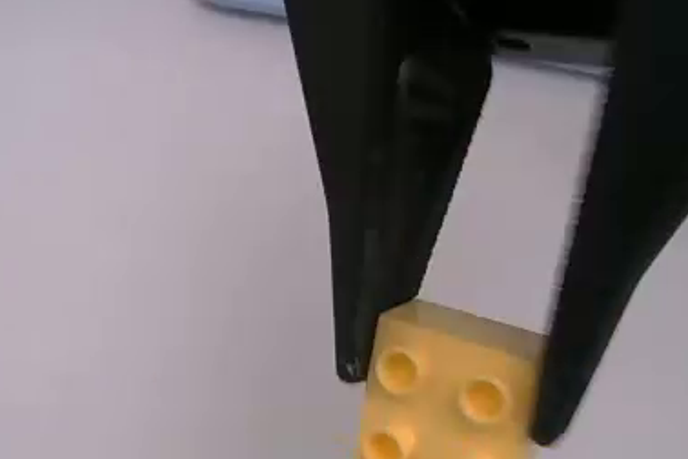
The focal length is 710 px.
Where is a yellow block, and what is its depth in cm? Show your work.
Position in the image: (450, 425)
Edge pixels: (360, 410), (529, 445)
Size in the image = sqrt((529 - 360)^2 + (445 - 410)^2) = 173 px
Actual size ≈ 3.0 cm
Depth = focal length * actual size / size in the image = 710 * 3.0 / 173 = 12.3 cm
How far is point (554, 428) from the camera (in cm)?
11.7
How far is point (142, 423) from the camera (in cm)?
34.7
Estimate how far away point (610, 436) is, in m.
0.36
